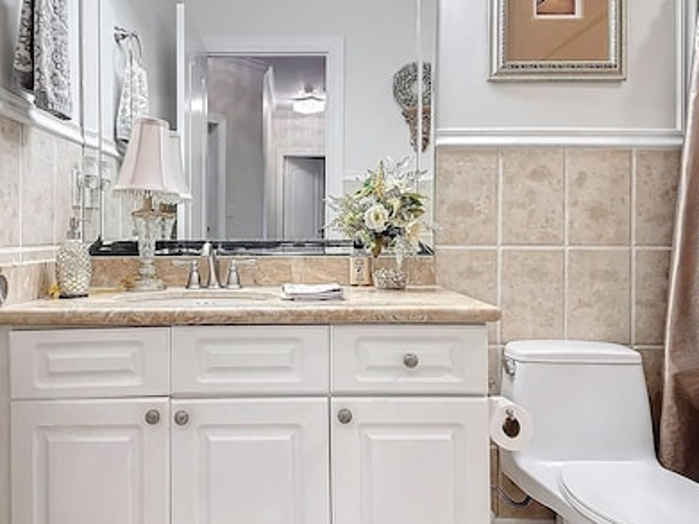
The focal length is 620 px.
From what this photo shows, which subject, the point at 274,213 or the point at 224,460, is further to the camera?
the point at 274,213

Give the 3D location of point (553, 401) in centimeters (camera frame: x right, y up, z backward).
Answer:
(56, -38, -181)

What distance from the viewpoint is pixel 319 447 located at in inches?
57.0

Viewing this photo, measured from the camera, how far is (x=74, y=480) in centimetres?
139

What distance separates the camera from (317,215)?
2.03m

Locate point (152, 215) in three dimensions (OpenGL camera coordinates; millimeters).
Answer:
(-625, 148, -1902)

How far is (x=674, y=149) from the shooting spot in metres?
2.04

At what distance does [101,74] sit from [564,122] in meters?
1.51

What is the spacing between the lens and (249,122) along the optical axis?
6.54 feet

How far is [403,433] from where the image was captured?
1.47 m

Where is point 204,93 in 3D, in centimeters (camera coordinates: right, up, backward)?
(-48, 56, -198)

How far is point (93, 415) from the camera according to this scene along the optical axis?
1.39 metres

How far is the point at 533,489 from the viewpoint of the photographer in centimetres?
175

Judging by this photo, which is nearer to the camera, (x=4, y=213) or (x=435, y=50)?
(x=4, y=213)

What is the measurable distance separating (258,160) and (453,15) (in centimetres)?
78

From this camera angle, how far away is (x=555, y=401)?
1806mm

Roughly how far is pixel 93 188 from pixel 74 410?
0.81 meters

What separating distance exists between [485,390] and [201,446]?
2.19ft

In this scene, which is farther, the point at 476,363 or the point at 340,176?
the point at 340,176

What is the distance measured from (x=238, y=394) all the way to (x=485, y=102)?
122 cm

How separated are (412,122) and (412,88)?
111mm
